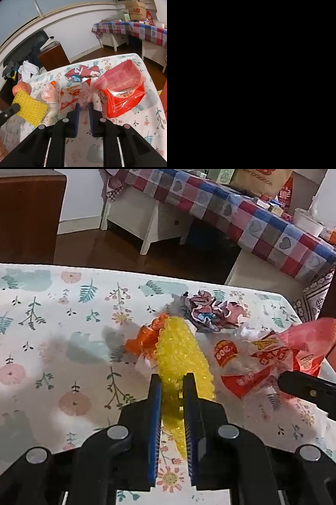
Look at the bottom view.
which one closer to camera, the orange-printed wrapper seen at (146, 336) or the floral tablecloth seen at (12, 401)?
The floral tablecloth
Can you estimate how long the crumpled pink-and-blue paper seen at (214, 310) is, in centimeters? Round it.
7 cm
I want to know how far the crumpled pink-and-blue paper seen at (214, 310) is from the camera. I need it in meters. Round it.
0.28 m
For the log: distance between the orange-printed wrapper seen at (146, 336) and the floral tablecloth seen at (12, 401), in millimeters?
116 mm
